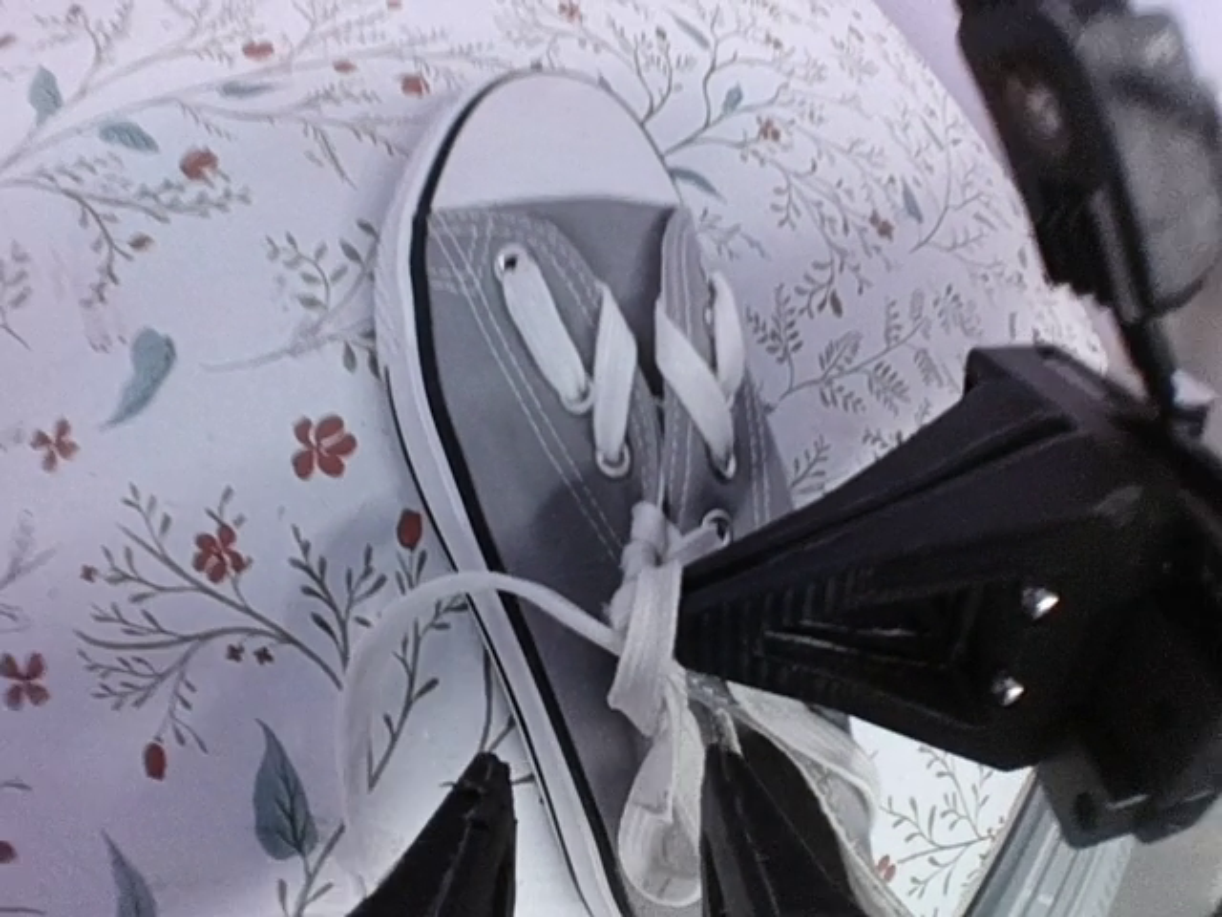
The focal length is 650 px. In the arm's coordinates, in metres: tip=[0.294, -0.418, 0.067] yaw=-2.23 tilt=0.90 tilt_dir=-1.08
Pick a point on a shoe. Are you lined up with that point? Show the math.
Shoe: pixel (579, 415)
Going straight down, the gripper lands at: (509, 750)
Error right in the image ≈ 0.006 m
Error up in the image ≈ 0.073 m
Image right, in the arm's axes = (cos(yaw), sin(yaw)) = (cos(-2.23), sin(-2.23)) = (-0.612, -0.790)
Image up, in the arm's axes = (-sin(yaw), cos(yaw)) = (0.790, -0.612)
Move = error right · image right + error up · image up = 0.006 · (-0.612, -0.790) + 0.073 · (0.790, -0.612) = (0.054, -0.049) m
New position = tip + move = (0.294, -0.418) + (0.054, -0.049) = (0.348, -0.467) m
Distance to move = √(0.054² + (-0.049)²) = 0.073 m
Lined up (within 0.02 m)? 0.073 ≥ 0.02, so no
